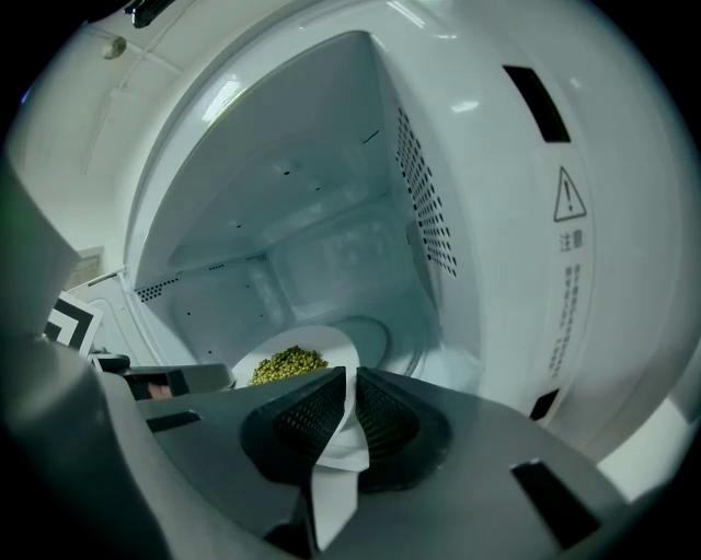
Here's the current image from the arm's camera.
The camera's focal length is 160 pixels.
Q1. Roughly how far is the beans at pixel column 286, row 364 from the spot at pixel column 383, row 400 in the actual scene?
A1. roughly 10.6 centimeters

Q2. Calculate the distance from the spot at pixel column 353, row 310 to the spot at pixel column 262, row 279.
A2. Somewhere around 20.4 centimeters.

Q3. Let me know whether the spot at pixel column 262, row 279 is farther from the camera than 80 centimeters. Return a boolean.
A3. False

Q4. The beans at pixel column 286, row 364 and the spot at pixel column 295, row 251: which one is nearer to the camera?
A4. Should be the beans at pixel column 286, row 364.

